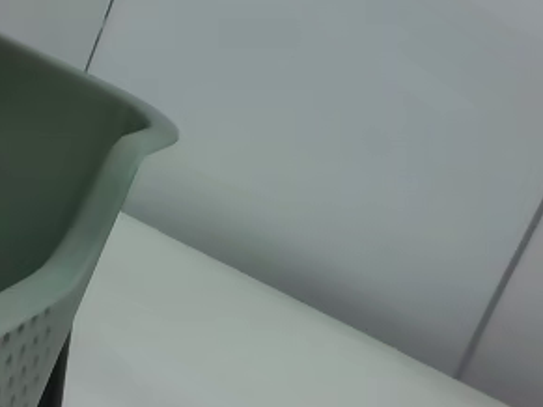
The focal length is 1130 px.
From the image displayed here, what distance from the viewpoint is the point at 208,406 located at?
0.648 metres

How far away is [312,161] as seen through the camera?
916 millimetres

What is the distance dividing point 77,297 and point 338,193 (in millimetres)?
584

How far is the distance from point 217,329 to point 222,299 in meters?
0.066

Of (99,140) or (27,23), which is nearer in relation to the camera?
(99,140)

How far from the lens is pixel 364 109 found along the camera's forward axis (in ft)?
2.954

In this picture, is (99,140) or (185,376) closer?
(99,140)

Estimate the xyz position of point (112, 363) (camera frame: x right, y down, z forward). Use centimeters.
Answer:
(-9.1, 9.2, 64.7)

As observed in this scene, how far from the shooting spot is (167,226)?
95.1 cm

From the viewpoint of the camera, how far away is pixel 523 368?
0.911 m

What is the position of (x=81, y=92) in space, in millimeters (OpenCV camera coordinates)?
(-64, -38, 381)

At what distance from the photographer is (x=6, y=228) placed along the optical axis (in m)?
0.394

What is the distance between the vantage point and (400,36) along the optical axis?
885mm

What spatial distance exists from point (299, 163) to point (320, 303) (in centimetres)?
11.7

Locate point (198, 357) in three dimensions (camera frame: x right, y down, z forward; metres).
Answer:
(-0.045, 0.096, 0.708)

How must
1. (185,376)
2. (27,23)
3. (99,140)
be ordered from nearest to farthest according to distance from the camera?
1. (99,140)
2. (185,376)
3. (27,23)

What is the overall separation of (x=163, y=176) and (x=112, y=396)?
36.2cm

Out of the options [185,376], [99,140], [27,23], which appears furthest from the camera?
[27,23]

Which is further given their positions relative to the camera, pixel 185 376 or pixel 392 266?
pixel 392 266

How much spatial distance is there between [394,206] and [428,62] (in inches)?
4.51

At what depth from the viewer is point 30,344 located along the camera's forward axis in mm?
313

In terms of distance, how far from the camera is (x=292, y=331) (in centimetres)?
82.8

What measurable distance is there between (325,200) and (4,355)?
64.2 cm
